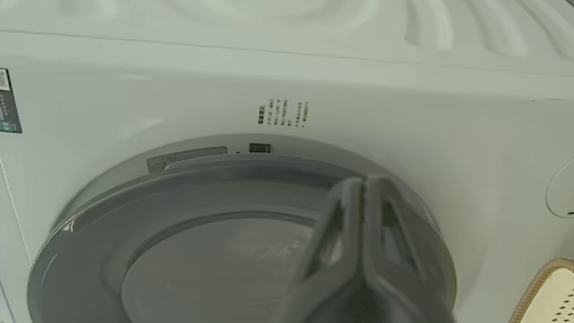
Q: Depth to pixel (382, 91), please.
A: Close to 16.3 inches.
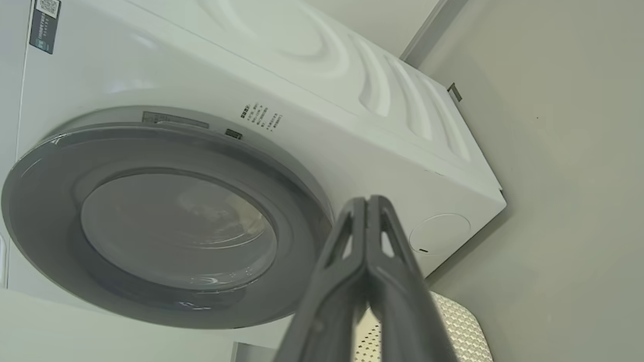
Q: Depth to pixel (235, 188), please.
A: Close to 17.6 inches.
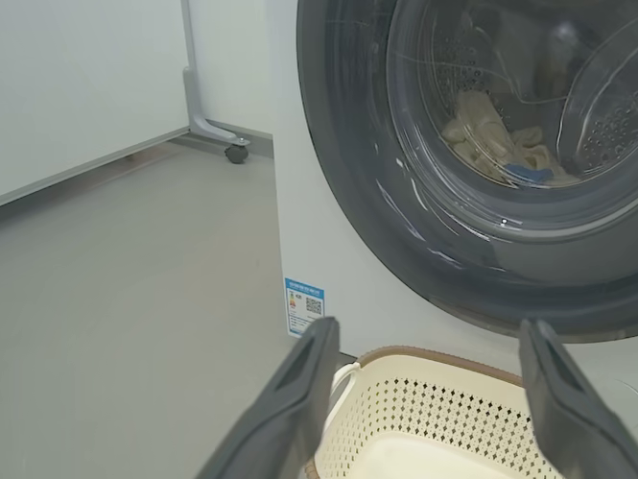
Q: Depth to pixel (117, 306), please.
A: Close to 36.5 inches.
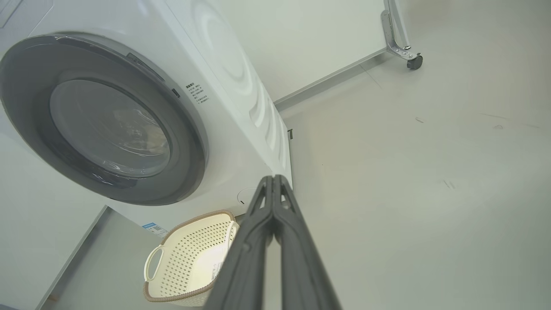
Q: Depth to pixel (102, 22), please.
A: Close to 12.8 inches.
